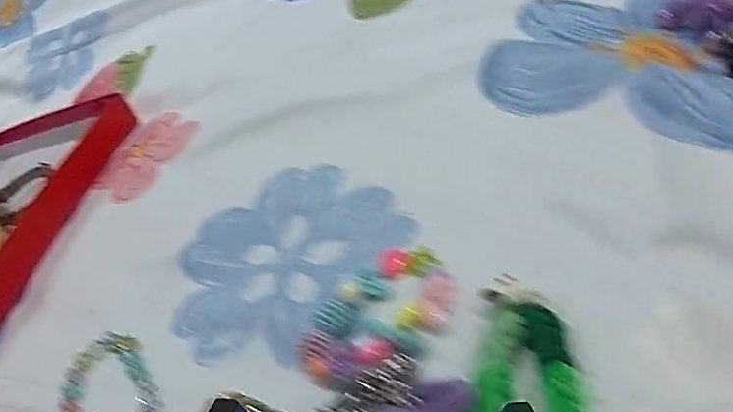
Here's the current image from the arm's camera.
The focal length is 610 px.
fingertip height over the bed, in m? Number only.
0.07

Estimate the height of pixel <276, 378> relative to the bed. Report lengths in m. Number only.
0.00

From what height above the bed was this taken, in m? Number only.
0.18

